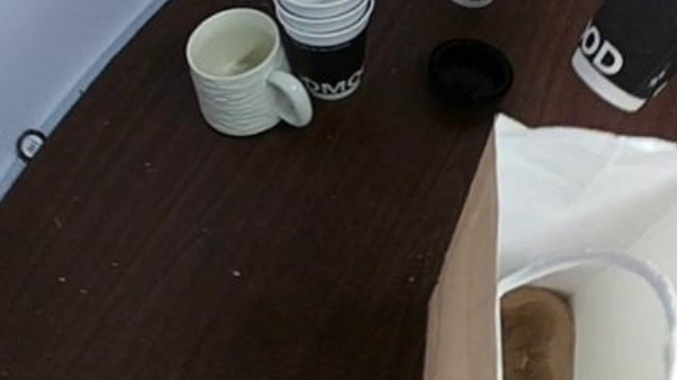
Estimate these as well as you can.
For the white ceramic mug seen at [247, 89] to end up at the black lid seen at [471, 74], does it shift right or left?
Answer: Right
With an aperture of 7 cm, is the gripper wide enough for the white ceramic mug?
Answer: No
